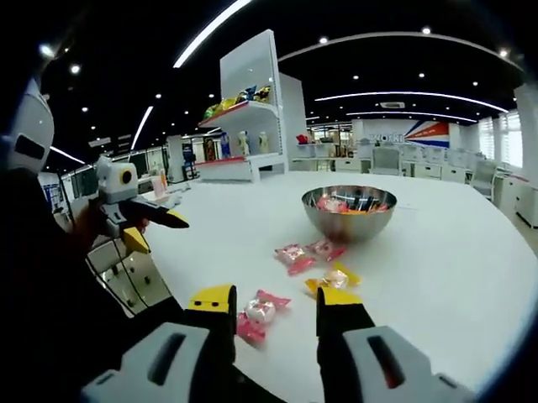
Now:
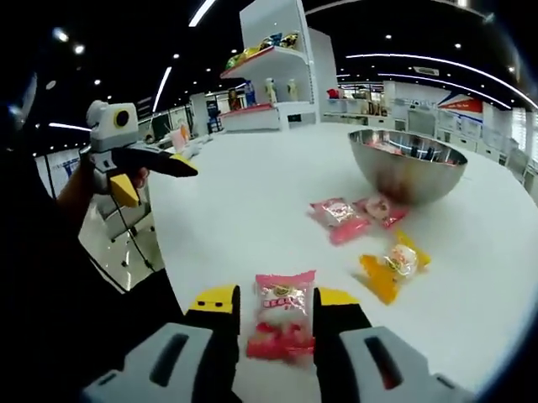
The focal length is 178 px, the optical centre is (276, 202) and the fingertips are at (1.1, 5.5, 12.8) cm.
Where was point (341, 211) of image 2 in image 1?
[295, 253]
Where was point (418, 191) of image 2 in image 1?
[353, 235]
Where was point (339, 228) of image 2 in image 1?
[293, 265]
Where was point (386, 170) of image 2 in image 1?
[328, 222]
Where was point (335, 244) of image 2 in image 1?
[290, 275]
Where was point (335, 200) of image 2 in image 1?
[292, 245]
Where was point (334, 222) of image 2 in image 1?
[290, 260]
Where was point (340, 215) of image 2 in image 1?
[294, 256]
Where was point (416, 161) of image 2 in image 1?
[350, 215]
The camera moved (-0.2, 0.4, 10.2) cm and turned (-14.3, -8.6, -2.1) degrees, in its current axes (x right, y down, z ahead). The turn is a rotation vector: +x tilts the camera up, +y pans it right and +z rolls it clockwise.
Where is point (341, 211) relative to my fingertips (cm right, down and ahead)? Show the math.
In image 1: (295, 253)
Lens distortion: too large to triangulate
Depth ≈ 19.7 cm
Right of the camera ≈ 7.5 cm
Down from the camera ≈ 1.0 cm
From the fingertips = (right, down, depth) - fingertips = (7.5, 1.0, 19.7) - (1.1, 5.5, 12.8) = (6.4, -4.5, 6.9) cm
If I closed now, would that point be between the fingertips? no
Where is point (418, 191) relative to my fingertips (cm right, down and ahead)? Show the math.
In image 1: (353, 235)
Lens distortion: too large to triangulate
Depth ≈ 16.3 cm
Right of the camera ≈ 16.9 cm
Down from the camera ≈ -1.3 cm
From the fingertips = (right, down, depth) - fingertips = (16.9, -1.3, 16.3) - (1.1, 5.5, 12.8) = (15.8, -6.8, 3.5) cm
If I closed now, would that point be between the fingertips? no
